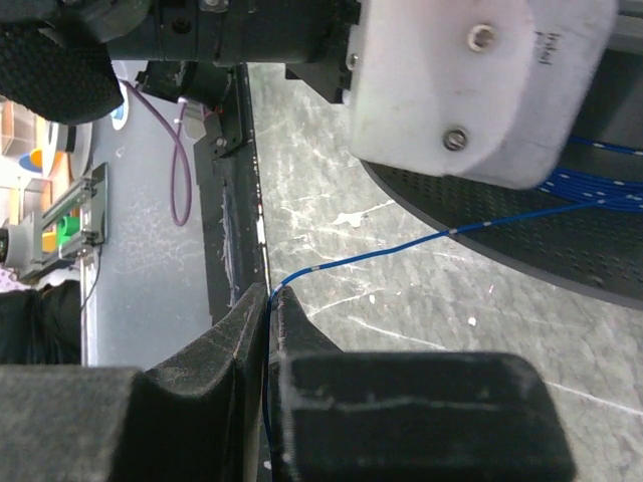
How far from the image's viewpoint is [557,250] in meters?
0.16

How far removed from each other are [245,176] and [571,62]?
494mm

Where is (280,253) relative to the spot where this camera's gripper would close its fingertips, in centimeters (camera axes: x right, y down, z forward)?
(-3.0, -0.4, 35.2)

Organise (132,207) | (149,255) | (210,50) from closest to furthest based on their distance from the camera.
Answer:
(210,50), (149,255), (132,207)

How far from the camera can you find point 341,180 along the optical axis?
45.3 centimetres

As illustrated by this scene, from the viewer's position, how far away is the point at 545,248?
158 mm

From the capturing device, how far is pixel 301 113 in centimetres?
49.8

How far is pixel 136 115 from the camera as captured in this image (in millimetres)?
771

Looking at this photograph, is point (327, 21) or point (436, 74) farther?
point (327, 21)

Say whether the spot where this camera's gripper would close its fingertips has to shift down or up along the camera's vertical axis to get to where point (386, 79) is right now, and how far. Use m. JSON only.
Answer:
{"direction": "up", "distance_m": 0.053}

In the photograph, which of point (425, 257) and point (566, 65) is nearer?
point (566, 65)

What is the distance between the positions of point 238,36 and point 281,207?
1.197 feet

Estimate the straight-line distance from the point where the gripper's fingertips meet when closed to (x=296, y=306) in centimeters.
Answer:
3.4

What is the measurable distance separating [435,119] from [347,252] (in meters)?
0.35

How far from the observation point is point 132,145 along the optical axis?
2.542 feet

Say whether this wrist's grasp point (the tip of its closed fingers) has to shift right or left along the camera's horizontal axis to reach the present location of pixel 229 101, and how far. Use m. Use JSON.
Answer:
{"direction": "left", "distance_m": 0.106}

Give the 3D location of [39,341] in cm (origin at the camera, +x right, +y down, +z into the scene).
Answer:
(-68.2, 24.5, 99.9)

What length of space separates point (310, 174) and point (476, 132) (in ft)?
1.29

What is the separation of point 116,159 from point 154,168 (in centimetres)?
16.2

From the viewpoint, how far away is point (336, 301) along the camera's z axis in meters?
0.44

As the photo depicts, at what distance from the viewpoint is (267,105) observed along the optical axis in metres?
0.54

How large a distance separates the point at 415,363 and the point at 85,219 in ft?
3.20

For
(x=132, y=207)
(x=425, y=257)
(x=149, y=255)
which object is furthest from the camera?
(x=132, y=207)

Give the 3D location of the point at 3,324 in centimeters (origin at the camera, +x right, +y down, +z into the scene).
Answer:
(-76.9, 20.3, 99.0)

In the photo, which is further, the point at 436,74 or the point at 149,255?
the point at 149,255

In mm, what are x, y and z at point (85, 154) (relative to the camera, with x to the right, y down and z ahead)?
(-512, -189, 906)

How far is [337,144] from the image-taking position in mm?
460
